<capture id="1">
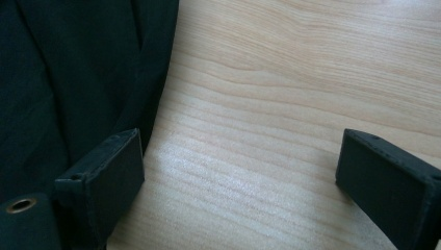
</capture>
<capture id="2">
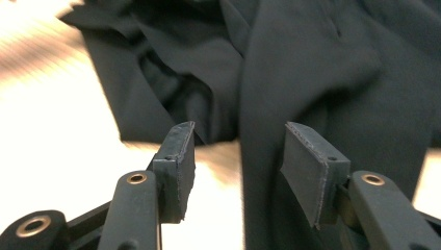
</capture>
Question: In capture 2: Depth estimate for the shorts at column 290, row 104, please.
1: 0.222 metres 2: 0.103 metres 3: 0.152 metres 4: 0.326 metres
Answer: 3

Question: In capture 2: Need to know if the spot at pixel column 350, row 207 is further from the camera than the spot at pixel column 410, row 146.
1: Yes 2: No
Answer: 2

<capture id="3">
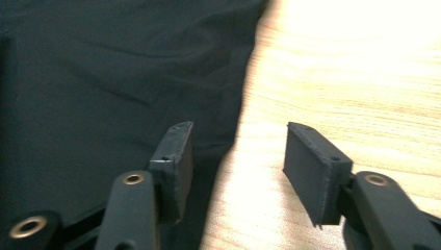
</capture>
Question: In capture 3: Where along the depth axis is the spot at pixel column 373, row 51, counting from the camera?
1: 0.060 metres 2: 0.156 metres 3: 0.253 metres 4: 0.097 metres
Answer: 2

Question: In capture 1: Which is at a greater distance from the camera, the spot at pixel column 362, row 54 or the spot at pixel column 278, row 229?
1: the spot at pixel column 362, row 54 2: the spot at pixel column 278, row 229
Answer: 1

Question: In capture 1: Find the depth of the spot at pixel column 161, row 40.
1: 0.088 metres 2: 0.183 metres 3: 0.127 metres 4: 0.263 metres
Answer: 3

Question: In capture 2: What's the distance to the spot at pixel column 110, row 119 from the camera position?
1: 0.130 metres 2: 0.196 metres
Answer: 2

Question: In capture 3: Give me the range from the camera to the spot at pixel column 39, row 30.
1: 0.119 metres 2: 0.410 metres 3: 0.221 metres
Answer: 3

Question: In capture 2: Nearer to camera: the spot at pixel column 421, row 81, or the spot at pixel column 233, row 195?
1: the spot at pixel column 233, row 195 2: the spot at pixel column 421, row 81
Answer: 1

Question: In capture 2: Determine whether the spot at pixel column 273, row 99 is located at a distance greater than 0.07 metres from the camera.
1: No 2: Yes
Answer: 2

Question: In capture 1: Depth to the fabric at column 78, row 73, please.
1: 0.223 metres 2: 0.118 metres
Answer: 2

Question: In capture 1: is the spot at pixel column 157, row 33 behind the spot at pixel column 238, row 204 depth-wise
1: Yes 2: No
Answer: 1

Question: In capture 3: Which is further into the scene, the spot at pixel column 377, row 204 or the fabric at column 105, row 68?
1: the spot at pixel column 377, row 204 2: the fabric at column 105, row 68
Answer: 2

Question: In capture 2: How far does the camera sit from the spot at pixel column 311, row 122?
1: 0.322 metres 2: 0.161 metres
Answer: 2

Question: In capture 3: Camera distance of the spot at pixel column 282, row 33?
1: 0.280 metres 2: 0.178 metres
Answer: 2

